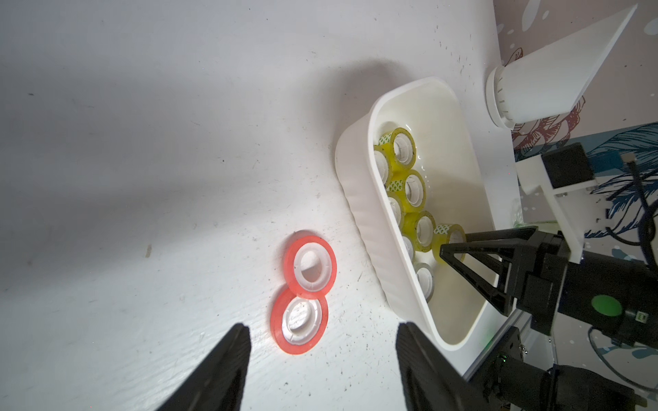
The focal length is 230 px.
How much distance separates the camera from the white table at (x=143, y=142) (centimeters)? 15.3 cm
Which is further into the scene, point (x=389, y=32) or point (x=99, y=91)? point (x=389, y=32)
Give me the range from the camera to point (x=211, y=60). [centimeters] 18.0 cm
Does the camera see point (x=152, y=61) at a greater distance than point (x=359, y=326)? Reply YES or NO. NO
Point (x=579, y=271) is how far from the camera (centimeters)? 19.0 cm
What's the distance to point (x=540, y=260) from the camera position (centimeters)? 20.1 cm
